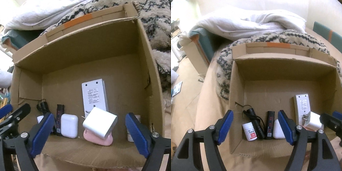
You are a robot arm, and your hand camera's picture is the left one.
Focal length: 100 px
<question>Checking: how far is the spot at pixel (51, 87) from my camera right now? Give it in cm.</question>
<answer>27.9 cm</answer>
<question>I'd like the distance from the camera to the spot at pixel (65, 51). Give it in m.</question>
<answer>0.189 m</answer>
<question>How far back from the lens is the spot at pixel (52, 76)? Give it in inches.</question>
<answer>11.2 in</answer>
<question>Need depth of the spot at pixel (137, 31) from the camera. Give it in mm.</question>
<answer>126 mm</answer>
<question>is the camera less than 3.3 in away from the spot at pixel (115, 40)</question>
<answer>no</answer>
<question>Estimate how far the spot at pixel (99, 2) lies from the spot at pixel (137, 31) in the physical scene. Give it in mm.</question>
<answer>268 mm</answer>
